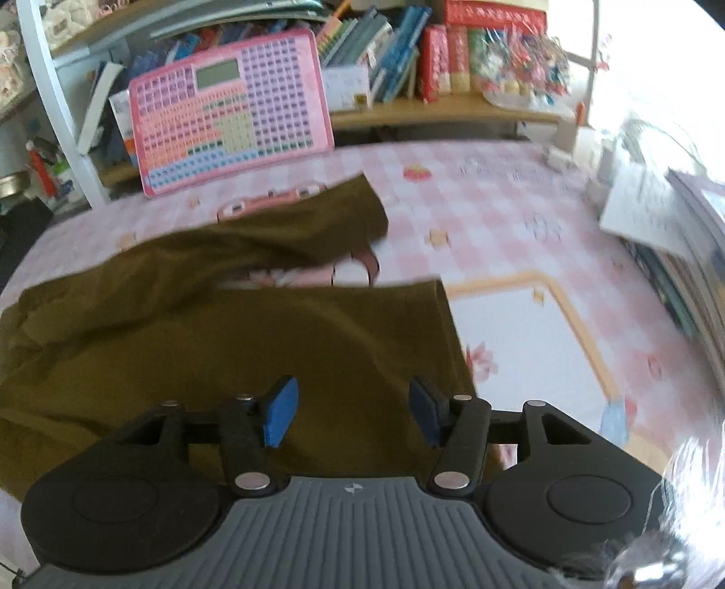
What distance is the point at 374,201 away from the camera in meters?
0.31

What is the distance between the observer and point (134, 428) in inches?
2.76

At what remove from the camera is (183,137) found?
43.2 centimetres

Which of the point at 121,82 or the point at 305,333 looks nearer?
the point at 305,333

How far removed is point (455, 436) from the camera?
0.236 feet

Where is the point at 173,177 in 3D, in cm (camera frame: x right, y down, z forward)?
(-27.7, -19.4, 45.3)

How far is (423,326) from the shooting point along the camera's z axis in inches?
9.48

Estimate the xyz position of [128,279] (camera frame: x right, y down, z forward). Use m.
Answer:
(-0.212, -0.021, 0.272)

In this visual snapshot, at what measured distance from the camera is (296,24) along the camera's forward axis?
0.41 metres

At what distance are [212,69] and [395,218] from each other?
1.237 ft

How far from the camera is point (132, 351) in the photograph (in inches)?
9.60

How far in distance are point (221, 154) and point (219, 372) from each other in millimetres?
365

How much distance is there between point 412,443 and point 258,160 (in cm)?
44.2

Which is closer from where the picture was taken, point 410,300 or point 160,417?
point 160,417

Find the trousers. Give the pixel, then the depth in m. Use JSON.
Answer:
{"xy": [225, 335], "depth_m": 0.255}

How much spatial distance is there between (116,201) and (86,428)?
47.0 cm

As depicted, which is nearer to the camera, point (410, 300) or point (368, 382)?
point (368, 382)

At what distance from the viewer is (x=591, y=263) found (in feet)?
0.92
